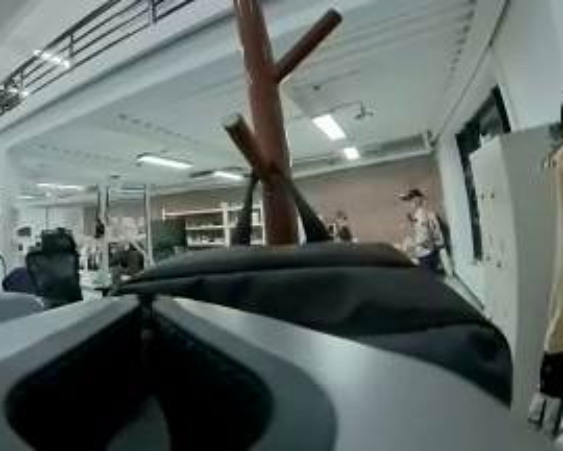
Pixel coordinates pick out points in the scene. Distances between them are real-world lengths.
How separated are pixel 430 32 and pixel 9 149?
518.2 cm

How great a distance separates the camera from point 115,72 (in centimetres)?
231.1

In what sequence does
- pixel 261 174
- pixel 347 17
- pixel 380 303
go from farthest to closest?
pixel 347 17
pixel 261 174
pixel 380 303

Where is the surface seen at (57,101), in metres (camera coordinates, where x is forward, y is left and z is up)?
(2.626, 2.378, 1.297)

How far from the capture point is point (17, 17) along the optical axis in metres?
3.081

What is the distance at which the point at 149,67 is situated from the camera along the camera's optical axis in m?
2.202

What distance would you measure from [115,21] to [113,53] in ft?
2.384

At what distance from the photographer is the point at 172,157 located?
468.9 cm

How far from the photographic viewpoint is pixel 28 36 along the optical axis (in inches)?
139.20

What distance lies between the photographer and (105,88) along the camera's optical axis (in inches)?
93.99

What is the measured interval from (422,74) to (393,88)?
0.411 meters

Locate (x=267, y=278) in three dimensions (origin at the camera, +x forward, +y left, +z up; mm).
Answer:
(223, 8, -36)

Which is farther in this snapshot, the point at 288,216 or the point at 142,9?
the point at 142,9

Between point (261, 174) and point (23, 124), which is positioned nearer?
point (261, 174)

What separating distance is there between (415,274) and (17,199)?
4749mm

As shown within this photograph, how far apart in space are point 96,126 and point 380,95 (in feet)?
11.678

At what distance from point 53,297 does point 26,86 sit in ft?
10.650

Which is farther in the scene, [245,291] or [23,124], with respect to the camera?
[23,124]

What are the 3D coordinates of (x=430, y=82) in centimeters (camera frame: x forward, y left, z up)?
(387.8, -199.4, 166.6)

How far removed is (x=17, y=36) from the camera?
3.463 metres

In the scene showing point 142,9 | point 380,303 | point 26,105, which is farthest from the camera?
point 26,105

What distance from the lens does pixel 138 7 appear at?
8.038ft

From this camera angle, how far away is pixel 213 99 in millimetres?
3297
